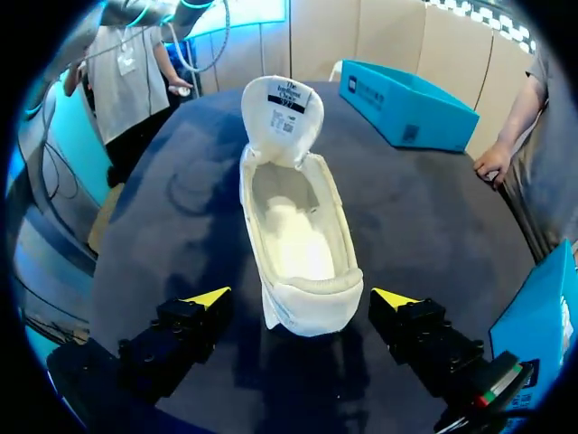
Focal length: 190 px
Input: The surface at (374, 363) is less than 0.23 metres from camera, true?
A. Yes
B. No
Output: A
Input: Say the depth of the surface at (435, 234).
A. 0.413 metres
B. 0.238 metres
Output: B
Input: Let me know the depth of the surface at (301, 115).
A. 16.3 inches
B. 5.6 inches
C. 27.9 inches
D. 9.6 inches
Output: B
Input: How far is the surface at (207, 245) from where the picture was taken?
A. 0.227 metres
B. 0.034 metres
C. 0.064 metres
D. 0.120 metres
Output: A
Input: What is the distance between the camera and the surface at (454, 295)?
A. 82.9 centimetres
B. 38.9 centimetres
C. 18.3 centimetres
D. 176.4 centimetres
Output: C
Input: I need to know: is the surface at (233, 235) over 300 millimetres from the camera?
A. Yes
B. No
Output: B
